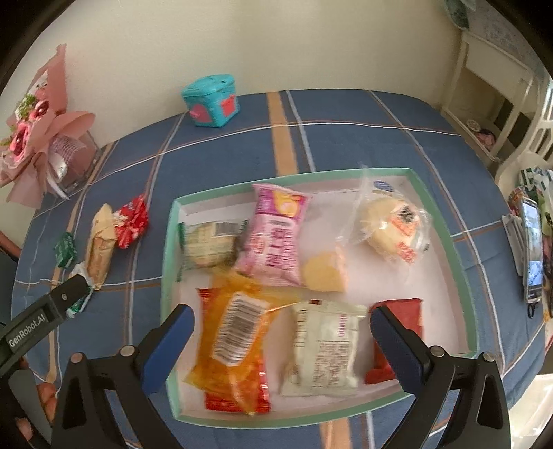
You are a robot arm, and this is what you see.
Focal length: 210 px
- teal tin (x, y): (x=211, y=100)
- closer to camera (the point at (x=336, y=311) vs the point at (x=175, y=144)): the point at (x=336, y=311)
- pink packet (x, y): (x=277, y=242)
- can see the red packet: true
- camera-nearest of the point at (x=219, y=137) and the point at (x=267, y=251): the point at (x=267, y=251)
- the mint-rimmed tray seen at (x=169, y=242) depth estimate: 19.5 cm
